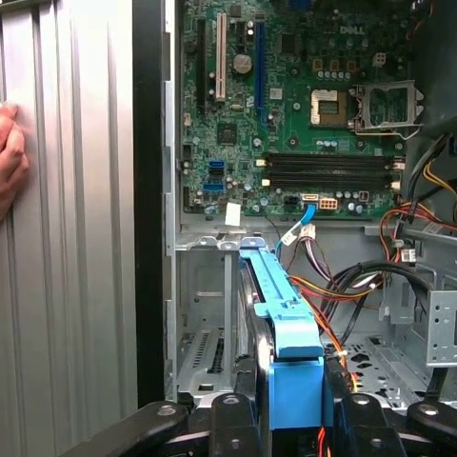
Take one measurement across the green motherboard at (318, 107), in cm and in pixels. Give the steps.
Real span: about 24.9 cm
Edges: (182, 105), (413, 110)
Span in the image = sqrt((413 - 182)^2 + (110 - 105)^2) = 231 px
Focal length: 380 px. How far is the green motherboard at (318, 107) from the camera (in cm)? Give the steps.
Distance from the camera = focal length * real span / span in the image = 380 * 24.9 / 231 = 41.0 cm
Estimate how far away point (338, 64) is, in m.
0.41
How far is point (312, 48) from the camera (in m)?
0.41
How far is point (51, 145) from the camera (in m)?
0.42
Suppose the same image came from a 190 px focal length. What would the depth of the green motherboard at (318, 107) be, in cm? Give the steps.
Distance from the camera = focal length * real span / span in the image = 190 * 24.9 / 231 = 20.5 cm
